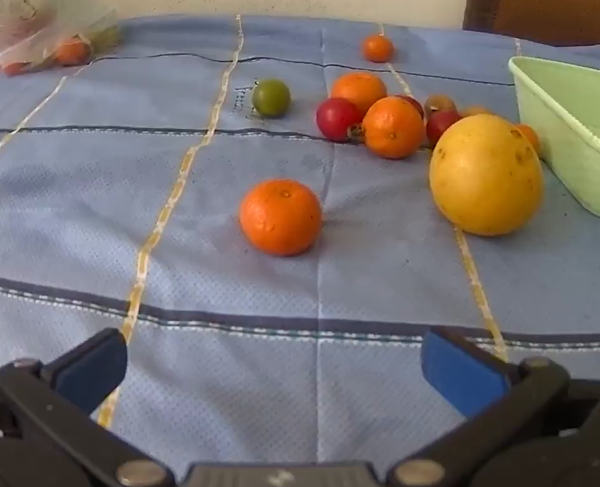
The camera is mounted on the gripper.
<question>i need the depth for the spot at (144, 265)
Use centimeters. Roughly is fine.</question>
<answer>22 centimeters</answer>
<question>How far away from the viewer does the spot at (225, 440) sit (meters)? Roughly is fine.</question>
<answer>0.16 meters</answer>
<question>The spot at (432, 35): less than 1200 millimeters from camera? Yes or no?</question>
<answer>yes</answer>
